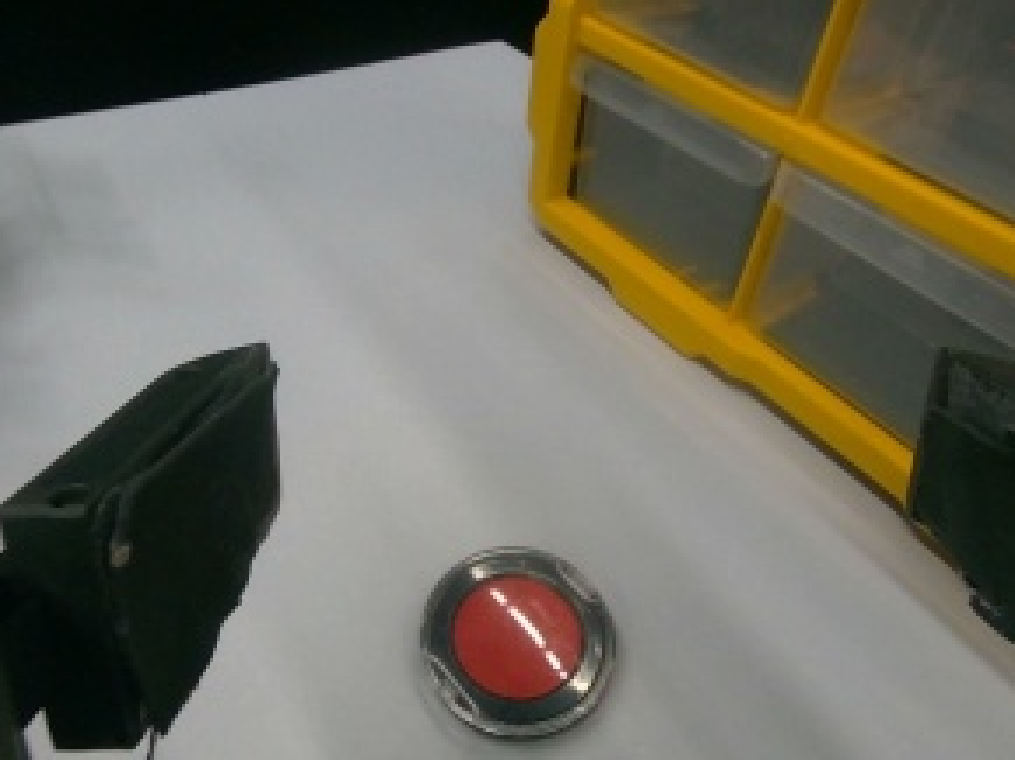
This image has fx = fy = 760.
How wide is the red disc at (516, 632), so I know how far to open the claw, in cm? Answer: 4.0 cm
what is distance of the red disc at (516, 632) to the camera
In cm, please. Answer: Approximately 23.9 cm.
